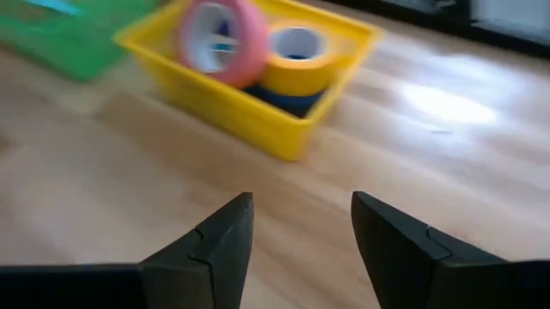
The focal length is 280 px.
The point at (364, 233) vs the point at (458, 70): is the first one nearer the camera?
Yep.

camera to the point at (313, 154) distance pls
210 millimeters.

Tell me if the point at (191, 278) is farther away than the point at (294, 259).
Nope.

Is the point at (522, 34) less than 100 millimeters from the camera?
Nope.

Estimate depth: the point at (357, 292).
156 millimeters.

